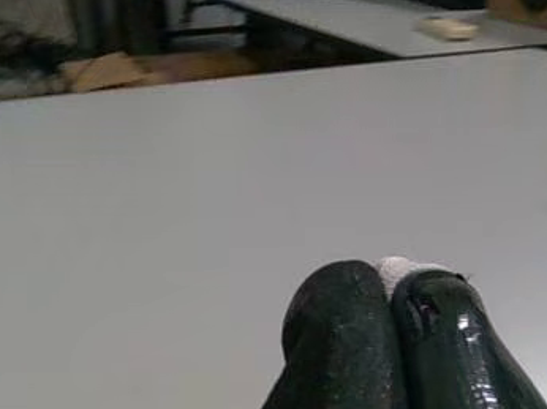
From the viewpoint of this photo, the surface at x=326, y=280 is 8.7 cm away.
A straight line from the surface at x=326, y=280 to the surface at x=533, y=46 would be 94.5 cm long.
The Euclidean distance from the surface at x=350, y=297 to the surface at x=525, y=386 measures 2.4 cm.
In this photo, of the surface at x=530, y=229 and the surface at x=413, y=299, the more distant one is the surface at x=530, y=229.
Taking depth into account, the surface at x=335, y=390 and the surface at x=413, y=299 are 2.1 cm apart.
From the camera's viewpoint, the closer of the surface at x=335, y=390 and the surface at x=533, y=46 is the surface at x=335, y=390.
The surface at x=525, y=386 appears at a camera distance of 6.6 cm.
